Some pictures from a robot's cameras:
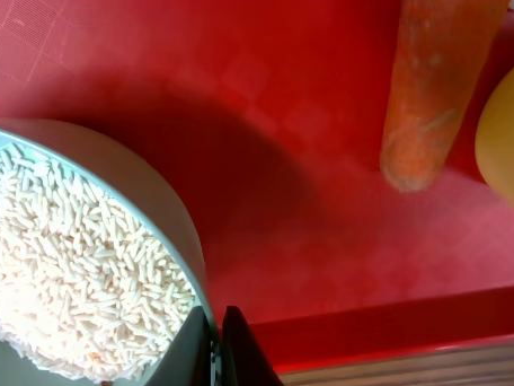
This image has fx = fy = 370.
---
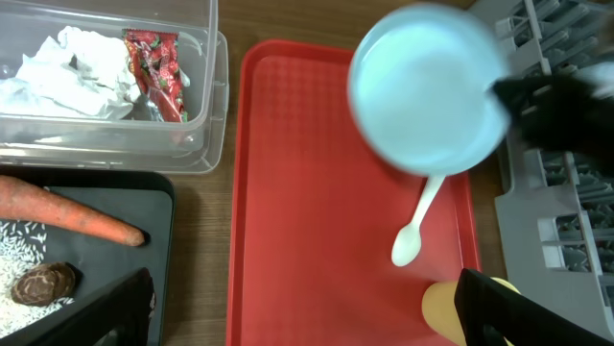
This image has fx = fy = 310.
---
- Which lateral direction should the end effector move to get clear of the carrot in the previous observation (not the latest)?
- Left
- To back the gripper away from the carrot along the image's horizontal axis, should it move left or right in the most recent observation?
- Right
